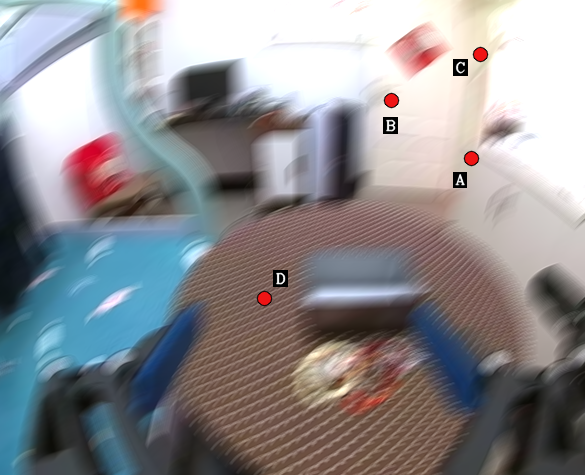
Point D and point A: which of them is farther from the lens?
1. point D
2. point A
2.
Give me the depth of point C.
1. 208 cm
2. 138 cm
2.
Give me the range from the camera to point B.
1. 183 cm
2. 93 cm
1.
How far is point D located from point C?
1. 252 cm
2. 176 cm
1.
